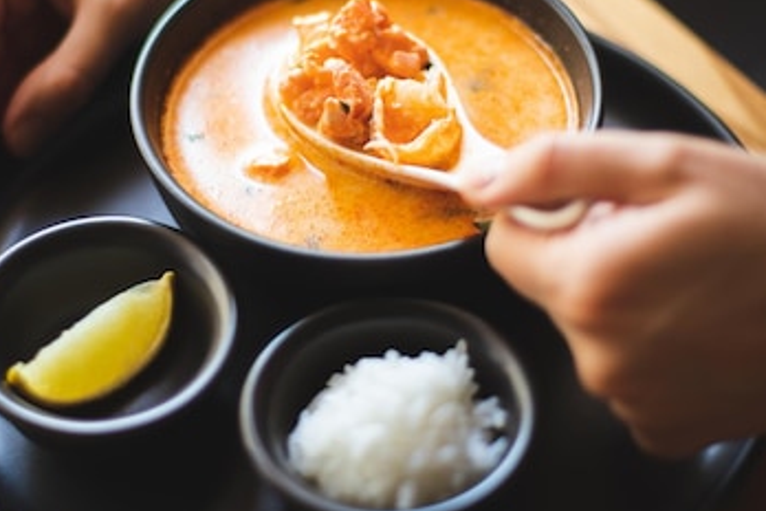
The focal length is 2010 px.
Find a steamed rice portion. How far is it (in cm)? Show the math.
Location: (399, 430)
Endpoints: (289, 452), (505, 410)
Size in the image = √((505 - 289)² + (452 - 410)²) = 220 px
Real size ≈ 6.9 cm
Depth = focal length · real size / size in the image = 2010 · 6.9 / 220 = 63.0 cm
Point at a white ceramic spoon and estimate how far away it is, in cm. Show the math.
Location: (430, 172)
Endpoints: (271, 102), (586, 210)
Size in the image = √((586 - 271)² + (210 - 102)²) = 333 px
Real size ≈ 11.8 cm
Depth = focal length · real size / size in the image = 2010 · 11.8 / 333 = 71.2 cm
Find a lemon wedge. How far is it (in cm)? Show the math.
Location: (100, 346)
Endpoints: (27, 395), (172, 298)
Size in the image = √((172 - 27)² + (395 - 298)²) = 174 px
Real size ≈ 5.8 cm
Depth = focal length · real size / size in the image = 2010 · 5.8 / 174 = 67.0 cm
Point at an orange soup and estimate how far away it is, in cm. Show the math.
Location: (333, 192)
Endpoints: (166, 157), (562, 69)
Size in the image = √((562 - 166)² + (157 - 69)²) = 406 px
Real size ≈ 15.4 cm
Depth = focal length · real size / size in the image = 2010 · 15.4 / 406 = 76.2 cm
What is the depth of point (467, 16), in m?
0.796
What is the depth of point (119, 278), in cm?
69.5
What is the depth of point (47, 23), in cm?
82.8
